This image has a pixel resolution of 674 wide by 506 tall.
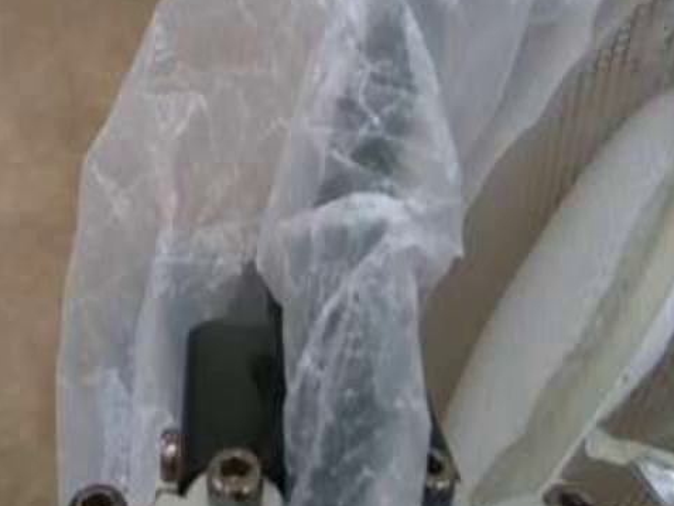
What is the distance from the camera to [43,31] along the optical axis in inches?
25.23

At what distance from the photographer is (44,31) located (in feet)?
2.103

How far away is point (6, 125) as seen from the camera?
22.22 inches

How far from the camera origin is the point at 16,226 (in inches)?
20.09

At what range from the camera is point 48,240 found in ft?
1.674

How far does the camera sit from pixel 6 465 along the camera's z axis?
1.332 ft
